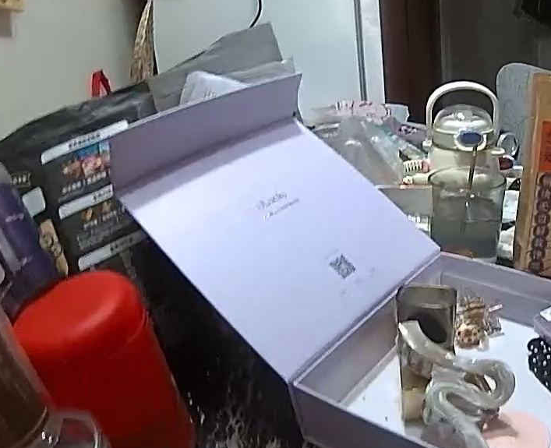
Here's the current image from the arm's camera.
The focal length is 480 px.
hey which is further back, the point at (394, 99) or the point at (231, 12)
The point at (394, 99), it's more distant.
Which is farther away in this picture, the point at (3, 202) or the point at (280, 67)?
The point at (280, 67), I'd say.
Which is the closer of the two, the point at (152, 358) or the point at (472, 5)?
The point at (152, 358), it seems.
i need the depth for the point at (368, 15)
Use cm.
It's roughly 101.7 cm from the lens.
